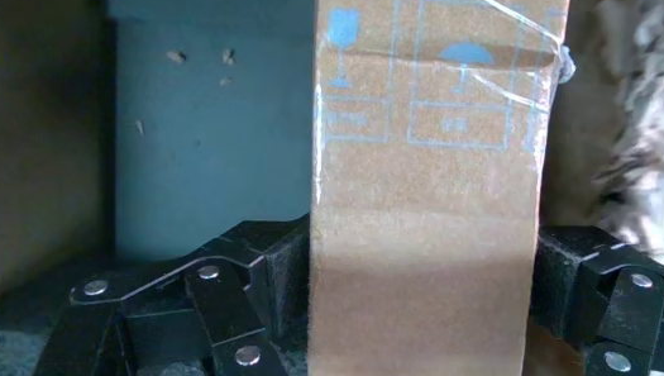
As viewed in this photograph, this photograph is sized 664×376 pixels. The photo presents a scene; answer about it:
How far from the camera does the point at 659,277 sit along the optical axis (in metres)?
0.105

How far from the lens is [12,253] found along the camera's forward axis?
344mm

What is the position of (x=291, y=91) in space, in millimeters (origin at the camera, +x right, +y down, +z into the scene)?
(-26, -64, 369)

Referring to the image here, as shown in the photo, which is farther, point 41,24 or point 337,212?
point 41,24

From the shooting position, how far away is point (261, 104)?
1.223 feet

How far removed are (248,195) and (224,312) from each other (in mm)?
295

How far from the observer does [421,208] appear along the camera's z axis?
0.124m

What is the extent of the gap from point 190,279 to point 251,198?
28.3 centimetres

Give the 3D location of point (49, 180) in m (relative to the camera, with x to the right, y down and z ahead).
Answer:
(-0.179, -0.005, 0.367)

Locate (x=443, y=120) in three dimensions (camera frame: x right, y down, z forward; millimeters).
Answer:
(25, -15, 119)

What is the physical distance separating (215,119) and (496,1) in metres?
0.288

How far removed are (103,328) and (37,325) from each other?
10.12 inches

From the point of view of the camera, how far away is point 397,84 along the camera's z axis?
0.118 metres

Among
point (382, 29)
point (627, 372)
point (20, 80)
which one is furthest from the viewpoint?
point (20, 80)

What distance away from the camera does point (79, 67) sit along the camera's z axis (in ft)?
1.244

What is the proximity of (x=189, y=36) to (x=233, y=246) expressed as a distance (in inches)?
10.77

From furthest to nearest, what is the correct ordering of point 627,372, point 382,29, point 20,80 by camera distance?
1. point 20,80
2. point 382,29
3. point 627,372

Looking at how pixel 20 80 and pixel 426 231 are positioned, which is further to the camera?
pixel 20 80

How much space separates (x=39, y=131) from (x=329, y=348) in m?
0.294

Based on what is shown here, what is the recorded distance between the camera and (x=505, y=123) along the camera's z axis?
11.8 cm

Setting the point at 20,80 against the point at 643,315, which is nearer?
the point at 643,315

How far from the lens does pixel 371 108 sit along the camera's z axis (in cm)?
12.0

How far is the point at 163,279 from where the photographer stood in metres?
0.112
